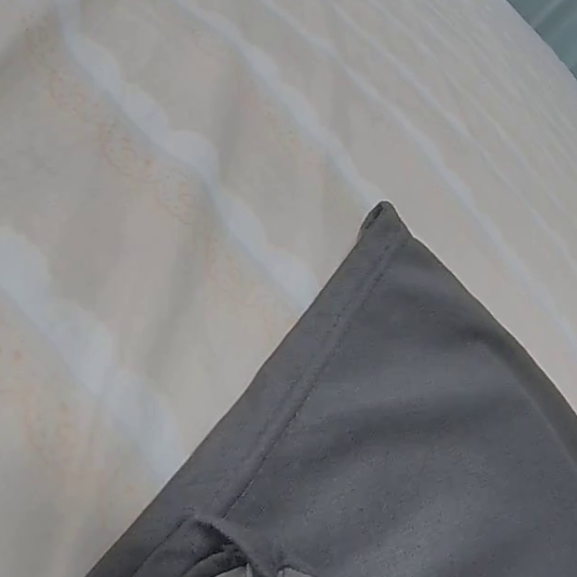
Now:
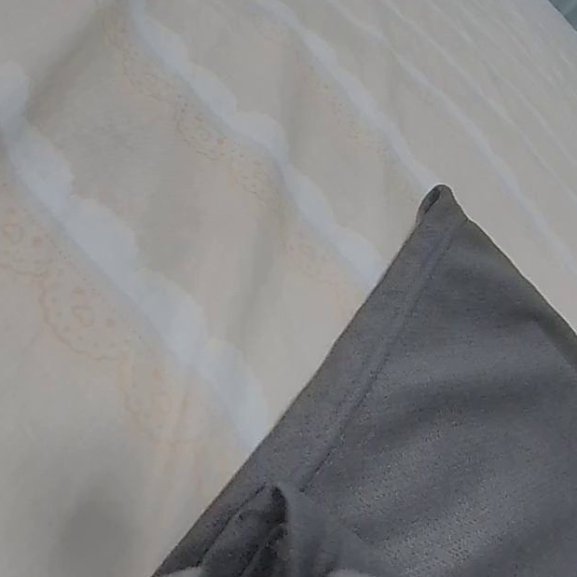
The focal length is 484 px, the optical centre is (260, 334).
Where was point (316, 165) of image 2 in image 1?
[249, 183]
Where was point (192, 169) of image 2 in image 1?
[114, 191]
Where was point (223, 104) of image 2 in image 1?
[152, 123]
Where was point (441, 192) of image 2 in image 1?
[383, 209]
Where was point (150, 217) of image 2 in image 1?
[65, 243]
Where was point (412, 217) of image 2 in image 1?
[352, 236]
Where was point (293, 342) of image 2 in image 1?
[212, 369]
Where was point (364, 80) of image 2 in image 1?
[308, 94]
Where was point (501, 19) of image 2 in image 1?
[464, 30]
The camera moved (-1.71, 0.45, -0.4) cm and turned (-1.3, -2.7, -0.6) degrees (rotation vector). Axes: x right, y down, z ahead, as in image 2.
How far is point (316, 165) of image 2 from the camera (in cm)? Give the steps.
Same point in image 1: (249, 183)
Lens distortion: small
Without the rotation = (249, 183) rotated by (1.3, 2.7, 0.6) degrees = (273, 171)
Parallax in x = 273 - 316 = -43 px
Pixels from centre = 273 - 260 = 13 px
Depth = (focal length * move right - pixels from centre * move ahead) / parallax = (484 * (-1.71) - 13 * (-0.4)) / (-43) = (-827.64 - (-5.2)) / (-43) = -822.44 / (-43) = 19.1 cm
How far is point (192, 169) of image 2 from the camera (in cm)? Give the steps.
Same point in image 1: (114, 191)
Lens distortion: too large to triangulate
Estimated depth ≈ 15.1 cm
